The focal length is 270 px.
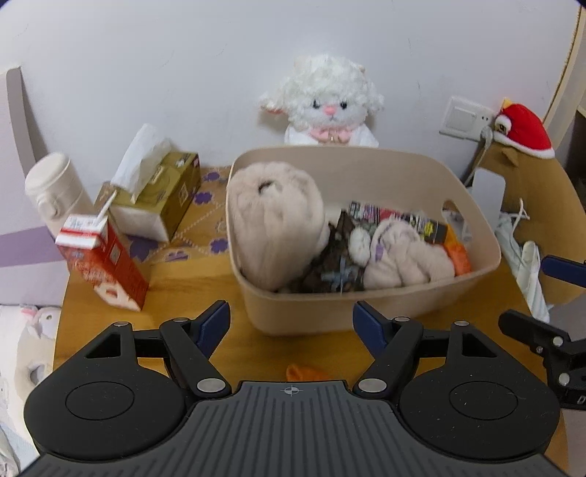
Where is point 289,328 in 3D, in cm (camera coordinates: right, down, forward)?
(-0.5, 8.1, 25.8)

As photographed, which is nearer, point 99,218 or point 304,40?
point 99,218

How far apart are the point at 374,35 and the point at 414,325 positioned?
40.1 centimetres

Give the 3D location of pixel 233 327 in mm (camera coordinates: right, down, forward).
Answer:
(-68, 91, 291)

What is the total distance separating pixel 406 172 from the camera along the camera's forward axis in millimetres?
335

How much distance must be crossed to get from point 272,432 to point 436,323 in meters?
0.34

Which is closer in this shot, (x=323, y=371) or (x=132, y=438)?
(x=132, y=438)

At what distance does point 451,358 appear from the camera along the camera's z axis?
0.07m

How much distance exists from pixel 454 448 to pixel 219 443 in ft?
0.16

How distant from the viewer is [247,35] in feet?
1.00

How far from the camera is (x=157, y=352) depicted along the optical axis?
84 mm

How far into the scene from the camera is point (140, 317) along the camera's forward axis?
0.28 metres

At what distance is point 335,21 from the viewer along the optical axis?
0.942 ft

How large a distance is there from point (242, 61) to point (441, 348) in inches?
16.78

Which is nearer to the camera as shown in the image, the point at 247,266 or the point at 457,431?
the point at 457,431

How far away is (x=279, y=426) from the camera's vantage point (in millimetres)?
48

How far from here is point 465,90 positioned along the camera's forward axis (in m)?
0.35
